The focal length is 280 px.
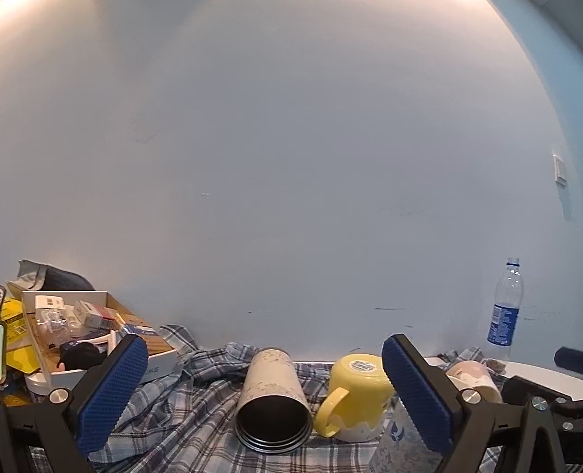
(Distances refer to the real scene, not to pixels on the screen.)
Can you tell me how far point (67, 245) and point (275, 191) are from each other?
1.443 feet

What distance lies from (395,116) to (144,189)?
0.52m

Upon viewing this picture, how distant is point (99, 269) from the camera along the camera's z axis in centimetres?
45.4

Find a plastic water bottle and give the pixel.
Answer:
[506,307]

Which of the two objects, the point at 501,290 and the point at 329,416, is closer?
the point at 329,416

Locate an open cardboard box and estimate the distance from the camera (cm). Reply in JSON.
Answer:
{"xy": [83, 325], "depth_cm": 32.5}

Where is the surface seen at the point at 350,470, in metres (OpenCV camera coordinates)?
(0.070, 0.243, 0.216)

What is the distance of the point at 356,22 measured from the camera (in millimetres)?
510

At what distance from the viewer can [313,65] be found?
0.50 m

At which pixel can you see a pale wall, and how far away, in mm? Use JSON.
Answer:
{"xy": [266, 151], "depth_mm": 494}

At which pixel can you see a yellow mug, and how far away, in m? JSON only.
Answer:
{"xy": [356, 398], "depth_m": 0.272}

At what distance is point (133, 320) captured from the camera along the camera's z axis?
1.133ft

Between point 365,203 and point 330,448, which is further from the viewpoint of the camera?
point 365,203

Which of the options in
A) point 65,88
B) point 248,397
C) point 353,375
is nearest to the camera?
point 248,397

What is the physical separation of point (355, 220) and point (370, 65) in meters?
0.35

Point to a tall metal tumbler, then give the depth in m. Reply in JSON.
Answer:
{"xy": [273, 396], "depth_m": 0.244}

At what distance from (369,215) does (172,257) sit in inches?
14.56

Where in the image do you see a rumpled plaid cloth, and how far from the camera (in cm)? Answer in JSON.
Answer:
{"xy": [198, 472], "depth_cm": 18.9}

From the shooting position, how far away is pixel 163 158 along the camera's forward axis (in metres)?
0.47

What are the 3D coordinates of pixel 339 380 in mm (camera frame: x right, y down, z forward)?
(58, 162, 288)

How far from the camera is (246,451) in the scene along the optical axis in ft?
0.78

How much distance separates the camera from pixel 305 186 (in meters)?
0.50

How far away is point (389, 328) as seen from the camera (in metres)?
0.53
